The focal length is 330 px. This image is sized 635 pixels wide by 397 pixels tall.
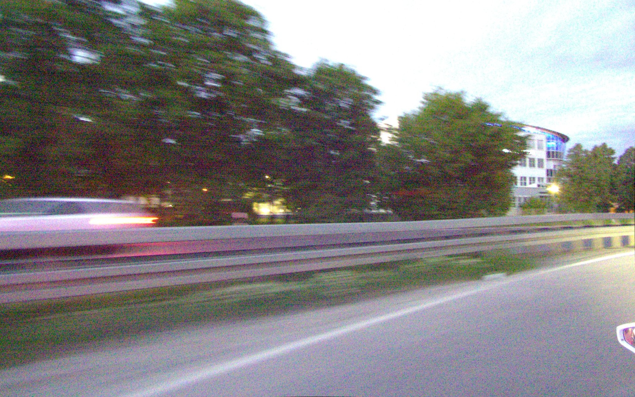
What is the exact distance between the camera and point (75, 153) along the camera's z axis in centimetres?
1328

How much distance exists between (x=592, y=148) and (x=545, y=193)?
37.8ft

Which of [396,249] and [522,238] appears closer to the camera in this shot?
[396,249]

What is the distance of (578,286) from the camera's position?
6201 millimetres

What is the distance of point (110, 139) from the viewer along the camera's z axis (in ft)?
47.1

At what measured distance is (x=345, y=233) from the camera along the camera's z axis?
6036mm

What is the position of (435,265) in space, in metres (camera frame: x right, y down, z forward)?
(2.31, 1.25, 6.52)

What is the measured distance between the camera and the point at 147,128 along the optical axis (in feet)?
48.3

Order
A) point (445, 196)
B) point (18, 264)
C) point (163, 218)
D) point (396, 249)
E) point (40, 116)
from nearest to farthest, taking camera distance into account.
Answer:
point (396, 249), point (18, 264), point (163, 218), point (40, 116), point (445, 196)

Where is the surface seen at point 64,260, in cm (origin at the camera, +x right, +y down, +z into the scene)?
(-642, 144, 818)

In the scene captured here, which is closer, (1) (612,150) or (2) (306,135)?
(2) (306,135)

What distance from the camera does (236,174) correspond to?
17357 millimetres

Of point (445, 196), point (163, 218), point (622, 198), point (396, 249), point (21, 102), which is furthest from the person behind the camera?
point (622, 198)

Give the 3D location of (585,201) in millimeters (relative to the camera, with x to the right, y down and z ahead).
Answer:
(39033, 152, 47836)

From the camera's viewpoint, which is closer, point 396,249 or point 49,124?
point 396,249

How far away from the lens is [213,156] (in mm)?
16945

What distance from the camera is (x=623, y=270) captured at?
767cm

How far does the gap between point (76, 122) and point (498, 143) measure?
24464 mm

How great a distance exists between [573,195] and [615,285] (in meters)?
52.1

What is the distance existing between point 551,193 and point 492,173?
33.9 m

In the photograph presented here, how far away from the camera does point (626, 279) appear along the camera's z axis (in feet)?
22.6

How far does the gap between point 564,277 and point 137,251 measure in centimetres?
1093

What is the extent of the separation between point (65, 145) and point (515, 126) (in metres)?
26.8
